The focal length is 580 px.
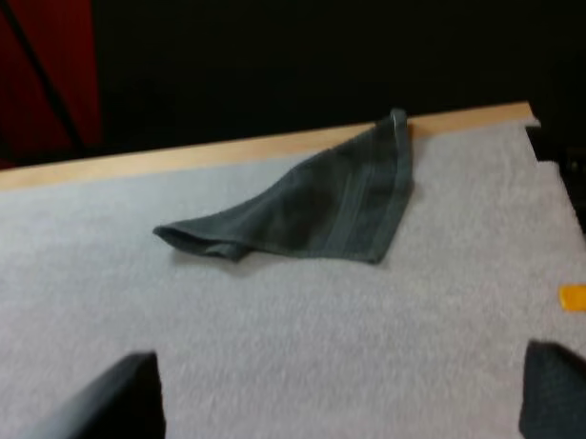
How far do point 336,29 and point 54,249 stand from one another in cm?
84.3

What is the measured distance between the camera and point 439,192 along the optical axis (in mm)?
570

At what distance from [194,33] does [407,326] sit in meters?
1.03

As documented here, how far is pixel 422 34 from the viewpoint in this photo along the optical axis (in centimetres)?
126.1

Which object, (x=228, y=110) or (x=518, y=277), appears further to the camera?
(x=228, y=110)

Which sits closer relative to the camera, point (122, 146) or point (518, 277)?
point (518, 277)

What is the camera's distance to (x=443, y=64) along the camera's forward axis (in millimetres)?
1276

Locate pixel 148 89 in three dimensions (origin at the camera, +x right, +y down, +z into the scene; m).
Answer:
(-0.341, -0.307, 1.385)

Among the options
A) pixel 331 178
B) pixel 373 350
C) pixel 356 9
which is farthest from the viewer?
pixel 356 9

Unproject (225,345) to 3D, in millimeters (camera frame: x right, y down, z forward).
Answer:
(-58, 107, 495)

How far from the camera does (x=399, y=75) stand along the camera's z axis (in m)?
1.29

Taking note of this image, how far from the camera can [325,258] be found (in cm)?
54.0

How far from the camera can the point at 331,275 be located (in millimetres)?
524

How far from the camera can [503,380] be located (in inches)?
16.34

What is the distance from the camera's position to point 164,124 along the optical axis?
141.1 centimetres

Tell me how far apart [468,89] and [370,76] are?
218 millimetres

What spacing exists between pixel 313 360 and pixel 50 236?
1.213 feet

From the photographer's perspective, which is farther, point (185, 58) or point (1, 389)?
point (185, 58)

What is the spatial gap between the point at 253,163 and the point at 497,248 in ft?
0.96

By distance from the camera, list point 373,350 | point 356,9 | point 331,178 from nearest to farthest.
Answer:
point 373,350 < point 331,178 < point 356,9

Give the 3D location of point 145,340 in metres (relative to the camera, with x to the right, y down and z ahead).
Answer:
(-0.132, 0.108, 0.522)

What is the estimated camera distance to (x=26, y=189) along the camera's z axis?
75.2 cm

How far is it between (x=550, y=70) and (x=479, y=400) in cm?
103.3
